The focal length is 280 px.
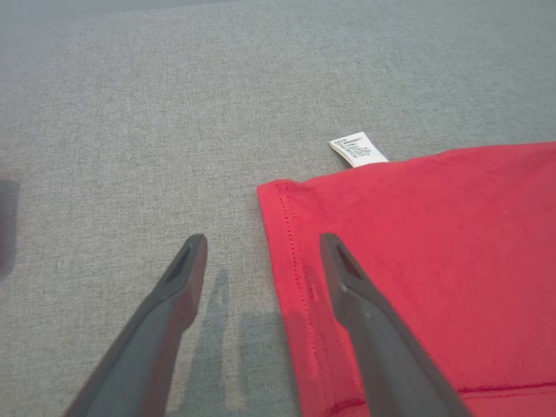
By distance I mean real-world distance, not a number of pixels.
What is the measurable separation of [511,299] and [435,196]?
0.068 meters

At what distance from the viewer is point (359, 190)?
172 millimetres

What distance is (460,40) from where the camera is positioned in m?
0.252

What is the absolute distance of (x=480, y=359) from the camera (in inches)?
5.36

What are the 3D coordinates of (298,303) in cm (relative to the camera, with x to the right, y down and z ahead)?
(1.1, 4.8, 14.3)

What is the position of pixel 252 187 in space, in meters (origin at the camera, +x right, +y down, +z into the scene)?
(-0.015, -0.013, 0.174)

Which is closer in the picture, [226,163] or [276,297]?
[276,297]

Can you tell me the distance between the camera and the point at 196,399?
0.130 m

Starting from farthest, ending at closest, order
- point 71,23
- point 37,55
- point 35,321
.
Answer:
point 71,23, point 37,55, point 35,321

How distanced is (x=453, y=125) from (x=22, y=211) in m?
0.286

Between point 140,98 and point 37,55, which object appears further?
point 37,55

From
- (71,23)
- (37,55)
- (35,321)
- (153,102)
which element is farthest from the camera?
(71,23)

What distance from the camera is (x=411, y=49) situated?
0.240 m

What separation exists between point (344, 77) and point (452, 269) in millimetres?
153

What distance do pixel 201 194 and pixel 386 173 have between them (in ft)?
0.370

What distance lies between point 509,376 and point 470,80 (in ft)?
0.684

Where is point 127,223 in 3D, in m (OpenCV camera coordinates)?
(-0.087, 0.009, 0.161)

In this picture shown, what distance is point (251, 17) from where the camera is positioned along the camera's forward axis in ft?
0.840

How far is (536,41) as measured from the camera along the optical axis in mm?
263

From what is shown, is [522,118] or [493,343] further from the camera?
[522,118]

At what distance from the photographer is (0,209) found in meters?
0.162

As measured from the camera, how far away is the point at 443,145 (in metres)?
0.195

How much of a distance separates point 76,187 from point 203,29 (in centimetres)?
16.9
